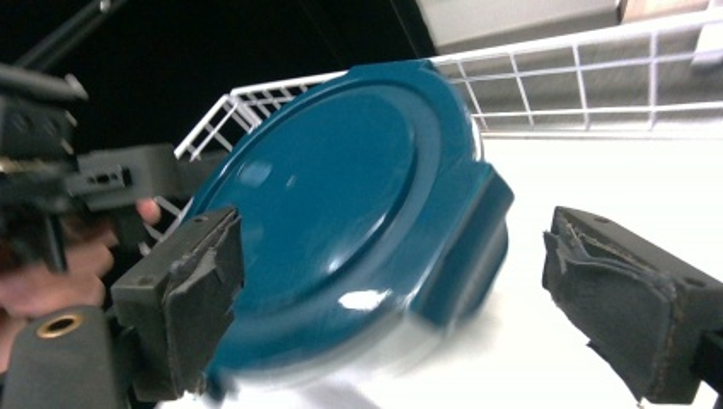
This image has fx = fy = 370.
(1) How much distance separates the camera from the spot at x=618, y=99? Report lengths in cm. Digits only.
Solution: 38.1
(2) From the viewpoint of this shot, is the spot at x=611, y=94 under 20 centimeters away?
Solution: No
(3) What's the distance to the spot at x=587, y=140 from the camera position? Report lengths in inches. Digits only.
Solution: 15.1
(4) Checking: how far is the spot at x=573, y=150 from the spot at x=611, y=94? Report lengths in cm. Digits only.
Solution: 7.3
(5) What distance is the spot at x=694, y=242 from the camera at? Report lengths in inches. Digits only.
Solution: 11.3
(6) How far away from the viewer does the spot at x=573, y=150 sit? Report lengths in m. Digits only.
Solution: 0.385
